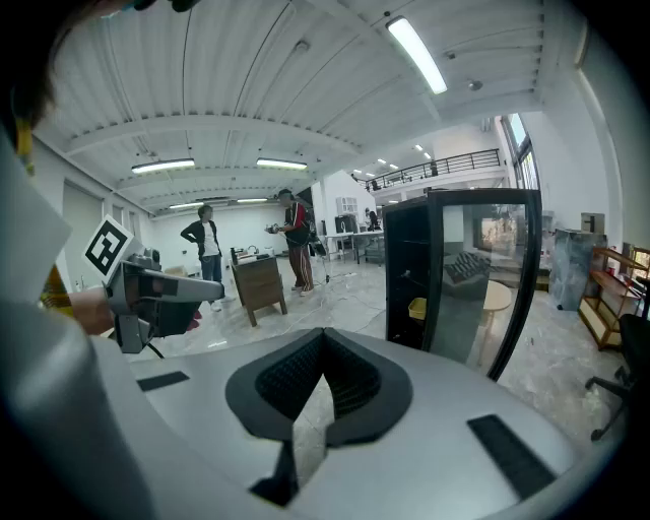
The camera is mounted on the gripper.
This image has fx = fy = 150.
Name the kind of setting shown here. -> A large indoor workshop or office space
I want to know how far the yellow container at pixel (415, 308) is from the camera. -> 0.76 meters
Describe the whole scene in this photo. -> A wide fisheye view shows a bright, white-walled indoor space with a shiny tiled floor and strip lights on the ceiling. A black cabinet with its glass door open stands right of centre, and two people stand near a wooden cabinet further back. Part of a grey gripper device fills the foreground, with a hand and a black-and-white square marker at the left.
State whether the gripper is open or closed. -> The gripper's dark fingers look closed, with their tips meeting.
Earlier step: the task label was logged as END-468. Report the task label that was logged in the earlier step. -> The task label logged was END-468.
